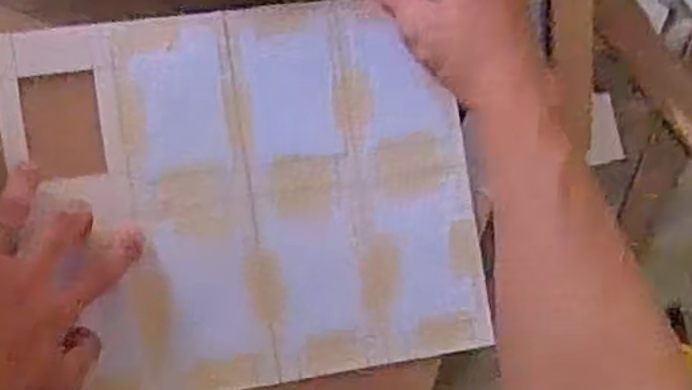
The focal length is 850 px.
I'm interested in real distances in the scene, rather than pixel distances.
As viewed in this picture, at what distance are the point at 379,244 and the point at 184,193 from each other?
0.405ft

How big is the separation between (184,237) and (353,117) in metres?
0.127

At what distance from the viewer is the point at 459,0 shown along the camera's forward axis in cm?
45.1

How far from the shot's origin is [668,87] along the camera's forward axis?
23.21 inches

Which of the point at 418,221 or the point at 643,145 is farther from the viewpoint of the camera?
the point at 643,145

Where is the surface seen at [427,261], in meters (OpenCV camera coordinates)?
(0.049, 0.041, 0.526)

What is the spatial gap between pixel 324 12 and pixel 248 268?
0.529 ft

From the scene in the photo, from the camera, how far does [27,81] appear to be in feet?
1.542

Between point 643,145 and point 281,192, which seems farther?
point 643,145

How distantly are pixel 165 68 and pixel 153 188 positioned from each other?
7.0 cm

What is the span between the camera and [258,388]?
0.493 meters

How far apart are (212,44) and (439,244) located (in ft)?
0.600

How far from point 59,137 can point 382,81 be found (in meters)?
0.198

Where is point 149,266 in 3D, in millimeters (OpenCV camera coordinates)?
(-114, 42, 484)

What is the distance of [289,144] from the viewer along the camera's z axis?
0.511 metres

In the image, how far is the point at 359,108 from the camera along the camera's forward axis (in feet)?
1.725

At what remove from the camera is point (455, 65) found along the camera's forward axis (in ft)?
1.467

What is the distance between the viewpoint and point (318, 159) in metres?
0.517

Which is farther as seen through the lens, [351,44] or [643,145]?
[643,145]

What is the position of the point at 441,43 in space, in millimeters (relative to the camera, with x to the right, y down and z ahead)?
(48, -78, 452)

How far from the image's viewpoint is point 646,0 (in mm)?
596
